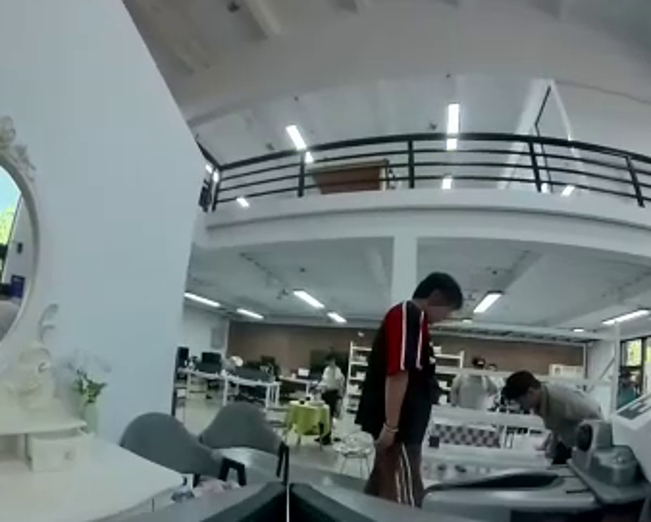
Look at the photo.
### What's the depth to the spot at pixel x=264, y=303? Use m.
5.22 m

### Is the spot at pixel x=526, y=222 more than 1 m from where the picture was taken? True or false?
true

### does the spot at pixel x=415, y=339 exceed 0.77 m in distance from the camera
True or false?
true

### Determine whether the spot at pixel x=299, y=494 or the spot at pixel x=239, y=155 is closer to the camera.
the spot at pixel x=299, y=494

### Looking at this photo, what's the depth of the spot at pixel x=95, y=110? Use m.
0.81 m

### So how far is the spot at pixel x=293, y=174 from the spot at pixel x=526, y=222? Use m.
2.64 m

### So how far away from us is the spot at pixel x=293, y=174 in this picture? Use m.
3.74 m

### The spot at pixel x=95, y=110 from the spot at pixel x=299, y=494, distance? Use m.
1.22 m

